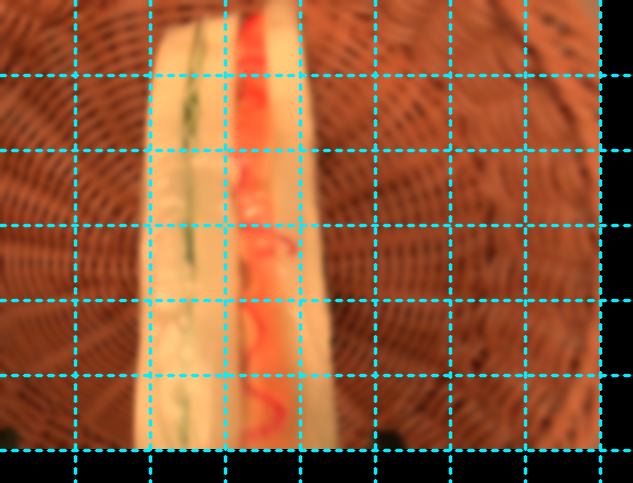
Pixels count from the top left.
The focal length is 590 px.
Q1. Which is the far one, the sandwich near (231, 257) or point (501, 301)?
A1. point (501, 301)

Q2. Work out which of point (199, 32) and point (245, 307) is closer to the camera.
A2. point (245, 307)

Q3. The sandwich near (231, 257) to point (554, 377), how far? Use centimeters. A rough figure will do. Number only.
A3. 13

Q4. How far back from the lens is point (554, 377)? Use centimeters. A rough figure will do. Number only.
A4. 21

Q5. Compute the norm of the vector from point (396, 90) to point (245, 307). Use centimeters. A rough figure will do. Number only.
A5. 11

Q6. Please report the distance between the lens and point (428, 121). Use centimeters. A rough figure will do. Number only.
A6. 22

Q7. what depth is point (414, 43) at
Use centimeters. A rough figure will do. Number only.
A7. 21

